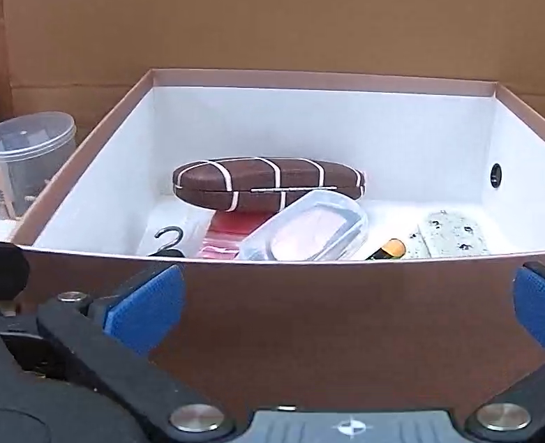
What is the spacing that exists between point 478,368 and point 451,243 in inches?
7.27

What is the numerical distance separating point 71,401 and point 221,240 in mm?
304

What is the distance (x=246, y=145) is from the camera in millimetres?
439

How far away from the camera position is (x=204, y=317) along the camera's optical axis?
0.205m

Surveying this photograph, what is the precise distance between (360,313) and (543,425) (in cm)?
14.9

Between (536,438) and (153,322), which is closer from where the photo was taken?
(536,438)

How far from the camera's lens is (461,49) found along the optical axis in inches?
15.72

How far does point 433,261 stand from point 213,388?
113 millimetres

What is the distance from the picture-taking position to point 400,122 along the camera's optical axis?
425 mm

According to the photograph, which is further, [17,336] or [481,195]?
[481,195]

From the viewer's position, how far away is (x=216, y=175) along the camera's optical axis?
349 millimetres

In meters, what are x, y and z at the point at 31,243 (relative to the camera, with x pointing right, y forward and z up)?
(-0.102, 0.204, -0.012)

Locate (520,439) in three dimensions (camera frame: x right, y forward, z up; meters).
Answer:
(0.027, 0.052, -0.026)

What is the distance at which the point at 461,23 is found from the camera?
388 mm

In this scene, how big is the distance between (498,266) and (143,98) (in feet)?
0.962

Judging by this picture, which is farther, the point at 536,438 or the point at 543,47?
the point at 543,47

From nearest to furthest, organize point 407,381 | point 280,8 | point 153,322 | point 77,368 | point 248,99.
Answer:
1. point 77,368
2. point 153,322
3. point 407,381
4. point 280,8
5. point 248,99

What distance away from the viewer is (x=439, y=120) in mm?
422

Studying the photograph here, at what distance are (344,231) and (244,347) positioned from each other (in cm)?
10.7

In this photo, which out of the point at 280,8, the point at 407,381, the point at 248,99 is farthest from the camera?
the point at 248,99

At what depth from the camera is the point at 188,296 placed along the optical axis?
7.84 inches

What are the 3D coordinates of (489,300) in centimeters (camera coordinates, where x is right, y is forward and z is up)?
(8.7, 20.0, -3.4)

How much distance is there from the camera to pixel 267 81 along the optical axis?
416 millimetres
